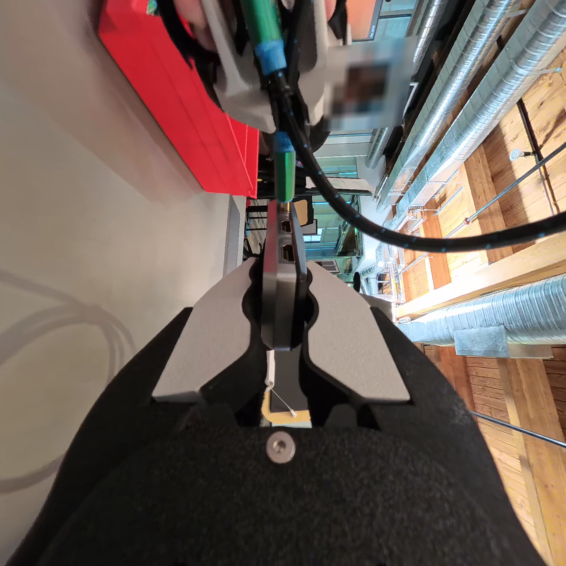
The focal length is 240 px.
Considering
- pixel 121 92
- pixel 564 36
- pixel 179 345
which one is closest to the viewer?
pixel 179 345

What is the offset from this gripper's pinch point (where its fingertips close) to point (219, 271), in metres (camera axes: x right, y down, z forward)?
(-0.151, -0.017, 0.426)

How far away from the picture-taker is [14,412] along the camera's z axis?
0.158 m

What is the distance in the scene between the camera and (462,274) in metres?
3.778

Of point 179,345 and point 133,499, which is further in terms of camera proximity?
point 179,345

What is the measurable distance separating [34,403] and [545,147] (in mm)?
4034

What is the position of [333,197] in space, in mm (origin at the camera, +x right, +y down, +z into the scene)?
(23, -38, 106)

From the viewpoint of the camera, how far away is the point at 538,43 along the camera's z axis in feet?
6.490

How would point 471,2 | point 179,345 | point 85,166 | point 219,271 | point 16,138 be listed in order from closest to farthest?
point 179,345 < point 16,138 < point 85,166 < point 219,271 < point 471,2

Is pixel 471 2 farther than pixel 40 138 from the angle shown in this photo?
Yes

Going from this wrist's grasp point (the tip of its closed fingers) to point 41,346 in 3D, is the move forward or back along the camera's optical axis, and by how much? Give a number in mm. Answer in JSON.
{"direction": "forward", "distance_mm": 32}

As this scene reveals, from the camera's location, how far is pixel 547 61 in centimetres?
207.4

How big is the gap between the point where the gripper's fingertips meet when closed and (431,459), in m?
0.109

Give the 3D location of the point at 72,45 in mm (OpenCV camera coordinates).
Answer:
(-178, -200, 200)

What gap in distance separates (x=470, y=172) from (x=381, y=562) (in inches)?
172.21

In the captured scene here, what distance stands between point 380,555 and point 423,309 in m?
4.534

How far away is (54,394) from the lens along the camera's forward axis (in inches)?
7.25

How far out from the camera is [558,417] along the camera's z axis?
2385 mm

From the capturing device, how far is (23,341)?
16.4 centimetres

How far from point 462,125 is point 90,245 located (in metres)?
3.997

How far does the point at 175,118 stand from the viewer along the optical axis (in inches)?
12.09

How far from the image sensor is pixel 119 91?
25.2 cm

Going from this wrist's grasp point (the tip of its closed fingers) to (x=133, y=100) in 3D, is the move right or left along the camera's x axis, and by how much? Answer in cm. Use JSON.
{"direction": "left", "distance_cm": 17.2}

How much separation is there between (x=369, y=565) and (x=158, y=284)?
0.340m

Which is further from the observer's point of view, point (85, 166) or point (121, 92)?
point (121, 92)

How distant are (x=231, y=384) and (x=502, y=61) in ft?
12.383

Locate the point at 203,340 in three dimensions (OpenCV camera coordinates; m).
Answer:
(-0.026, 0.019, 0.078)
